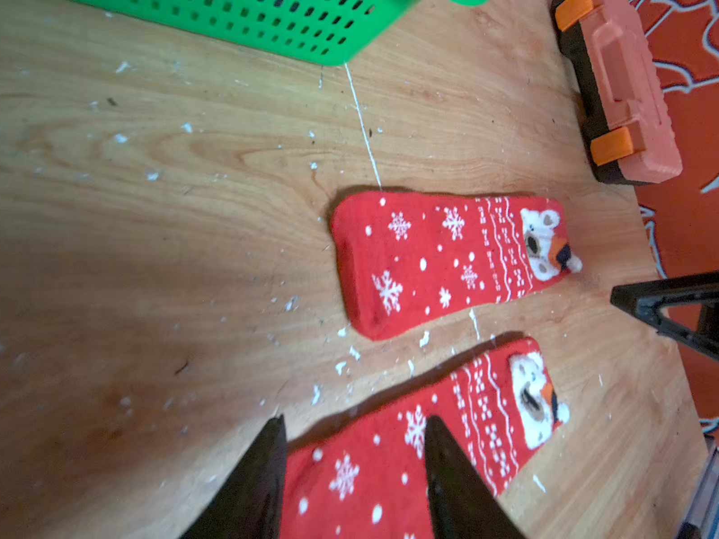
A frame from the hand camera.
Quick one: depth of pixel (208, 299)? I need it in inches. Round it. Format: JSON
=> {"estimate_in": 5}
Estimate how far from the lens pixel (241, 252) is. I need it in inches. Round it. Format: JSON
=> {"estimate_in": 6}
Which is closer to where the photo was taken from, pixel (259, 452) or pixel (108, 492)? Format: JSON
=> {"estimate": "pixel (259, 452)"}
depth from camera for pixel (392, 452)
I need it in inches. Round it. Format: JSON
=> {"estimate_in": 6}
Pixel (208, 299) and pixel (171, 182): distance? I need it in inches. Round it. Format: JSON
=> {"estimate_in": 2}
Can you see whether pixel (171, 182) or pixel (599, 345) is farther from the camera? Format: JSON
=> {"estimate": "pixel (599, 345)"}
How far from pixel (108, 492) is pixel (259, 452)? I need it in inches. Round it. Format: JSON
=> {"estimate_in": 3}
